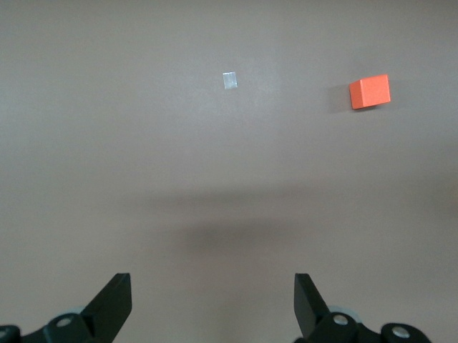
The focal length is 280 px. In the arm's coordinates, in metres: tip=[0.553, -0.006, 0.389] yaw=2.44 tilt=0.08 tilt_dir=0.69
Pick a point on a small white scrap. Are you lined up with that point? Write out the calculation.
Small white scrap: at (230, 78)
Spot straight below the gripper: (229, 172)
Offset right in the image ≈ 0.006 m
Offset up in the image ≈ 0.180 m
Image right, in the arm's axes = (cos(yaw), sin(yaw)) = (cos(2.44), sin(2.44)) = (-0.764, 0.645)
Image up, in the arm's axes = (-sin(yaw), cos(yaw)) = (-0.645, -0.764)
Move = offset right × image right + offset up × image up = 0.006 × (-0.764, 0.645) + 0.180 × (-0.645, -0.764) = (-0.121, -0.134) m
Goal = tip + move = (0.553, -0.006) + (-0.121, -0.134) = (0.432, -0.140) m
Distance to move = √((-0.121)² + (-0.134)²) = 0.181 m
Lined up (within 0.02 m)? 0.181 ≥ 0.02, so no
